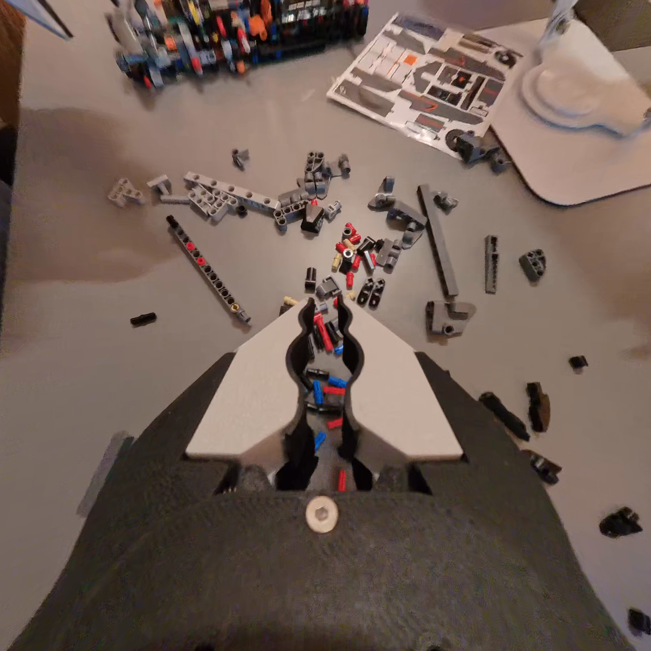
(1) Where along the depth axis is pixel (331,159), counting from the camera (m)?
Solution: 0.247 metres.
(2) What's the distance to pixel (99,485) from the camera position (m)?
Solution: 0.165 metres.
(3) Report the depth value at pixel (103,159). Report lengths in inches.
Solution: 9.5 inches.
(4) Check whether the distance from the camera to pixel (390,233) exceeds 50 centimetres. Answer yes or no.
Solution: No.
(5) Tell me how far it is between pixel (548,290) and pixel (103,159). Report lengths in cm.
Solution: 39.0 centimetres.
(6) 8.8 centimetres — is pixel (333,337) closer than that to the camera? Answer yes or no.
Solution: No.
